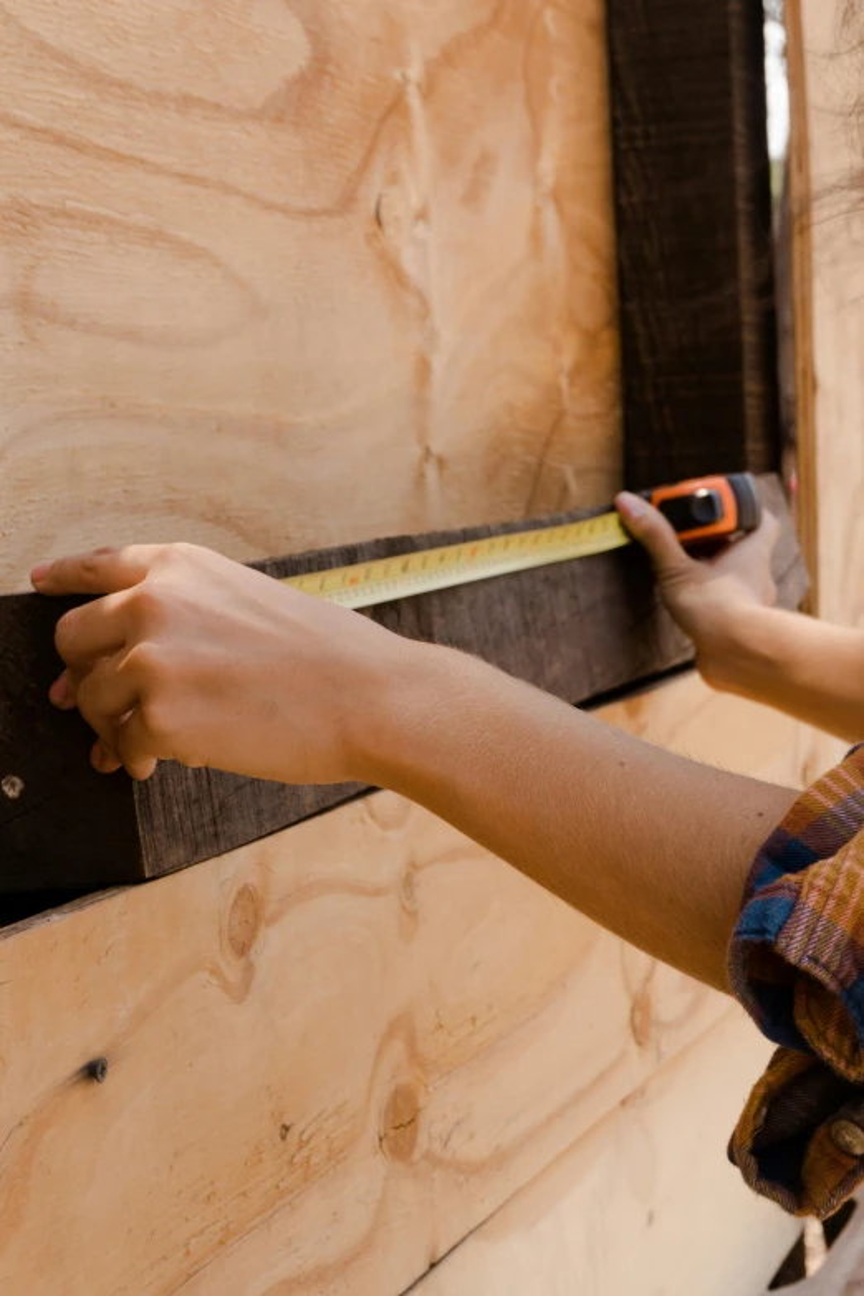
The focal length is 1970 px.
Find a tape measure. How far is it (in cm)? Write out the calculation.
Location: (535, 547)
Edge pixels: (283, 583), (757, 497)
Apparent size = √((757 − 283)² + (583 − 497)²) = 482 px
Real size ≈ 36.0 cm
Distance = focal length × real size / apparent size = 1970 × 36.0 / 482 = 147.1 cm
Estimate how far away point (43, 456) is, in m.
1.24
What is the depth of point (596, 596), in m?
1.56
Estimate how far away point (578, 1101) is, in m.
1.64
